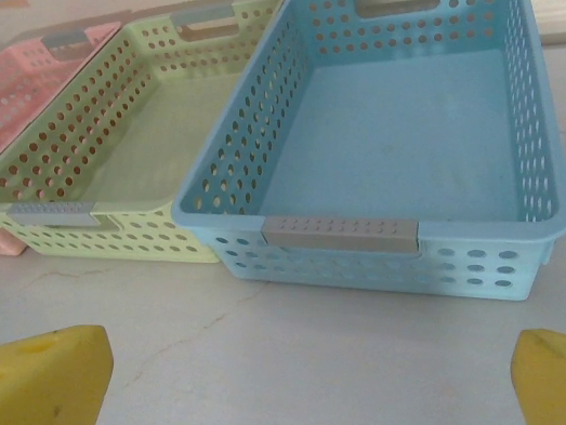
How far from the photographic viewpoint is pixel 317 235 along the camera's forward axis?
21.1cm

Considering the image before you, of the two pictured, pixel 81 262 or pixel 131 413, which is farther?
pixel 81 262

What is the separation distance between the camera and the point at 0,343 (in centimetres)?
34.9

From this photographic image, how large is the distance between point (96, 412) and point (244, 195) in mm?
237

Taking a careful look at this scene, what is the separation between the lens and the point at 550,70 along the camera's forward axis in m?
0.354

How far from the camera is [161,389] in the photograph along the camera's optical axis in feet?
0.913

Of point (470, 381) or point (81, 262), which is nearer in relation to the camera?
point (470, 381)

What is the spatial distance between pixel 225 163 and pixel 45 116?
0.221 metres

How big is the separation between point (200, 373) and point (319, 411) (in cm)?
8.2

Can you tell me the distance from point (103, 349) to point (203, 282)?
0.229 m

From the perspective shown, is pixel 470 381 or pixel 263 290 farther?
pixel 263 290

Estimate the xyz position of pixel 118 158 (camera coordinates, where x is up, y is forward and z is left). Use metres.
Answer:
(0.059, 0.465, 0.177)

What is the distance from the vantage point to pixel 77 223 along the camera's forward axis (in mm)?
298

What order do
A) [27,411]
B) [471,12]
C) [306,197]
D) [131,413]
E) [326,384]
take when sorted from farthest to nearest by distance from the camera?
[471,12] > [306,197] > [131,413] > [326,384] > [27,411]

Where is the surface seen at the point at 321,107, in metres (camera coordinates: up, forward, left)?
(0.103, 0.411, -0.038)

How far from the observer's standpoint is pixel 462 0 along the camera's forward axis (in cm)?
36.7

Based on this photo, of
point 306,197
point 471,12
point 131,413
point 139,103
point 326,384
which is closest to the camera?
point 326,384

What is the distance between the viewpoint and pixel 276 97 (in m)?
0.380

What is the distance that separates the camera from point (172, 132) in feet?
1.528

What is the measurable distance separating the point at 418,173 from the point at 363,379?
158 millimetres

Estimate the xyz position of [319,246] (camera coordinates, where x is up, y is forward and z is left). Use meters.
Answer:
(-0.017, 0.218, -0.019)

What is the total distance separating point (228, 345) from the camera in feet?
0.929

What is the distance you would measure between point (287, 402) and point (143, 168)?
28.6 centimetres
